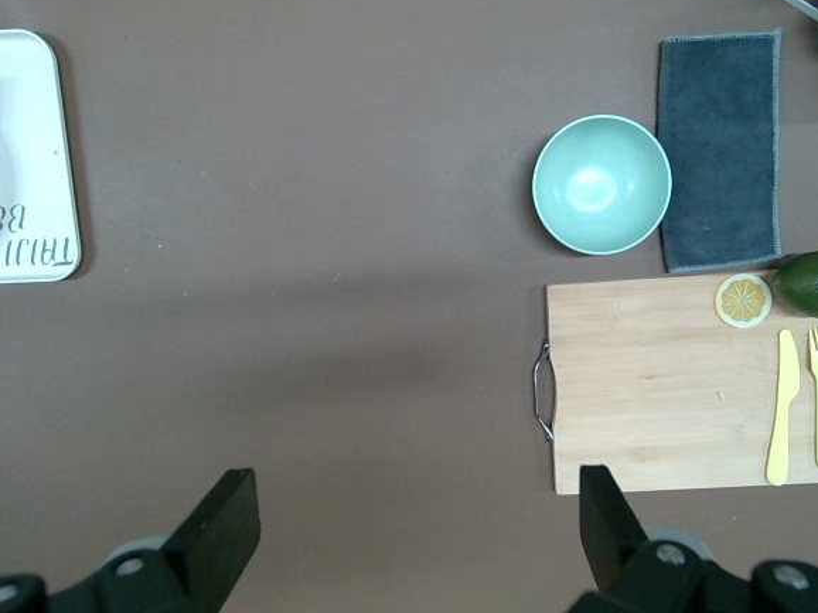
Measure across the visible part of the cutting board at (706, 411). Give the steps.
Physical size ≈ 23.6 cm
Endpoints: (701, 276), (710, 488)
Size in the image = sqrt((710 - 701)^2 + (488 - 276)^2) = 212 px
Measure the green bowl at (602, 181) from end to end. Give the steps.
Physical size ≈ 13.4 cm
Endpoints: (602, 115), (602, 254)
Size in the image = 254 - 115 = 139 px
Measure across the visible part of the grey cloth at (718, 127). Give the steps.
Physical size ≈ 23.5 cm
Endpoints: (717, 35), (720, 266)
Size in the image = sqrt((720 - 717)^2 + (266 - 35)^2) = 231 px
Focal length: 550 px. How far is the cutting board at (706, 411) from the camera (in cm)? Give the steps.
Depth = focal length * physical size / size in the image = 550 * 23.6 / 212 = 61.2 cm
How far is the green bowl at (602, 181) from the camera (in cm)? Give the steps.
Depth = focal length * physical size / size in the image = 550 * 13.4 / 139 = 53.0 cm
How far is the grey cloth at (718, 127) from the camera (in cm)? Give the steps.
Depth = focal length * physical size / size in the image = 550 * 23.5 / 231 = 56.0 cm
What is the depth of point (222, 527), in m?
0.13
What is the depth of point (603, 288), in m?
0.58
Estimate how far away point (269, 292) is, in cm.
60.1
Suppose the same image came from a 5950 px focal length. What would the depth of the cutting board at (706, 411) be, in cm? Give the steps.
Depth = focal length * physical size / size in the image = 5950 * 23.6 / 212 = 662.4 cm
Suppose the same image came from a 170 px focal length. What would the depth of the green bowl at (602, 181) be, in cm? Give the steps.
Depth = focal length * physical size / size in the image = 170 * 13.4 / 139 = 16.4 cm
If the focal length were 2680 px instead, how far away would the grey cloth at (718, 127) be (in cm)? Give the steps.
Depth = focal length * physical size / size in the image = 2680 * 23.5 / 231 = 272.6 cm
